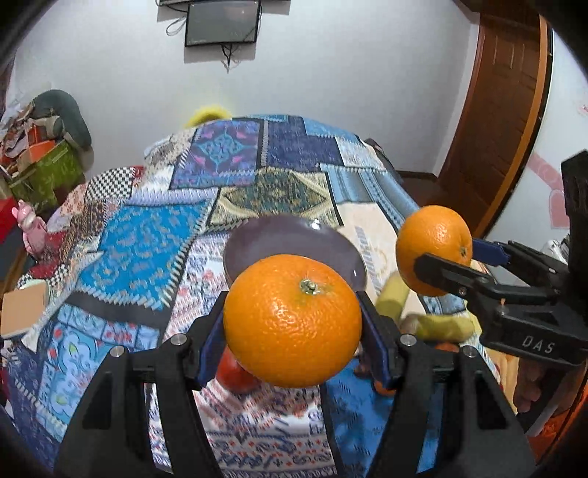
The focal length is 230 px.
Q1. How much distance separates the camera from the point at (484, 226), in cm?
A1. Measured from the camera, the point at (484, 226) is 99.8 cm away.

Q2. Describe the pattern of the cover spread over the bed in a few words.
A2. Patchwork of mixed ornate prints

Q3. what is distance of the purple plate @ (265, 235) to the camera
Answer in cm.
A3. Looking through the camera, the purple plate @ (265, 235) is about 33.5 cm away.

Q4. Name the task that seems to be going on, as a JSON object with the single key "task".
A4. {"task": "picking up an orange with a gripper"}

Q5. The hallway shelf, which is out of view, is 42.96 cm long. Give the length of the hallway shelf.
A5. 42.96 cm

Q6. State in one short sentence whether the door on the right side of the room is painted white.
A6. No, the door is brown.

